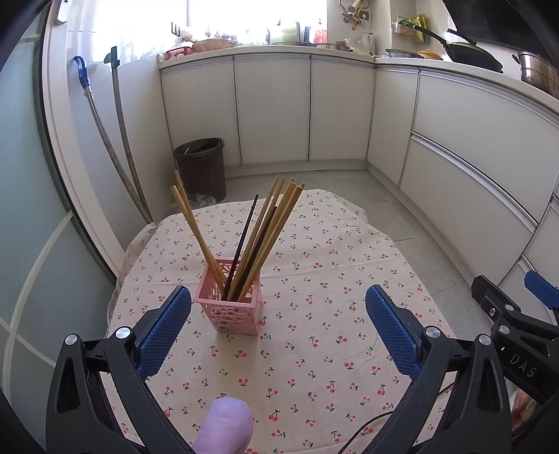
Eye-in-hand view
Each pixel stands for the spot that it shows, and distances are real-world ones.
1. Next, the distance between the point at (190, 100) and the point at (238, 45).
0.542 meters
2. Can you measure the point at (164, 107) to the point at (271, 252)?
1.050 meters
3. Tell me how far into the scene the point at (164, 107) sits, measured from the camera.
0.912 meters
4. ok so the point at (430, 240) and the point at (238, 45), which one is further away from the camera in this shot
the point at (238, 45)
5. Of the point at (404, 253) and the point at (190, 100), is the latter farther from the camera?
yes
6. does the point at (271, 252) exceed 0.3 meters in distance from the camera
yes
